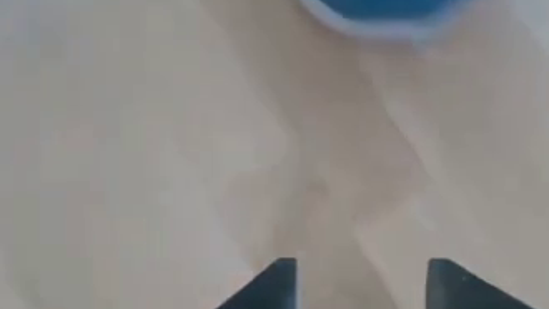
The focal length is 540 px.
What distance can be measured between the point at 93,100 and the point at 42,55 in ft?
0.118

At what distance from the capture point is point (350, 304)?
223 millimetres

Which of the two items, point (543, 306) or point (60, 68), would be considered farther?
point (60, 68)

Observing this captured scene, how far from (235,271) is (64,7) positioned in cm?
15.9

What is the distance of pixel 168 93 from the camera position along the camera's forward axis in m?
0.262

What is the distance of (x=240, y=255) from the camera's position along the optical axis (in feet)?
0.764

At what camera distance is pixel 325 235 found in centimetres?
23.6

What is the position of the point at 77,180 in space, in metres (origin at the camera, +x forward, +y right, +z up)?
(0.247, -0.088, -0.012)

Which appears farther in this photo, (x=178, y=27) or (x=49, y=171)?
(x=178, y=27)

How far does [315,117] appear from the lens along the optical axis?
25.6cm

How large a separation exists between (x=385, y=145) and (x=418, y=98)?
30 mm

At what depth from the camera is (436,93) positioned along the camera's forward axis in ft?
0.853

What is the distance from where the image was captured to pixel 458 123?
25.4 centimetres

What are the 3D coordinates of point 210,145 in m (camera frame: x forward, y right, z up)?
(0.252, -0.029, 0.004)

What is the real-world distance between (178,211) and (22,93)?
0.315 feet

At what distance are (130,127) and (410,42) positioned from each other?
14.2 cm

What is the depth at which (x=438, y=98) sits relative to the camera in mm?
259

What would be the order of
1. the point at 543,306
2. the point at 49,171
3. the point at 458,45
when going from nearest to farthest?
the point at 543,306 → the point at 49,171 → the point at 458,45

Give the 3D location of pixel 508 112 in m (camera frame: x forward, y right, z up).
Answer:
(0.256, 0.113, 0.020)

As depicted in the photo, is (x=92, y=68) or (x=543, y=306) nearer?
(x=543, y=306)

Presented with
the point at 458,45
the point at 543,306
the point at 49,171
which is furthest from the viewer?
the point at 458,45

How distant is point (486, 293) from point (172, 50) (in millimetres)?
219

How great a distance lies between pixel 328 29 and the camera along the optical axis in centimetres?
27.4
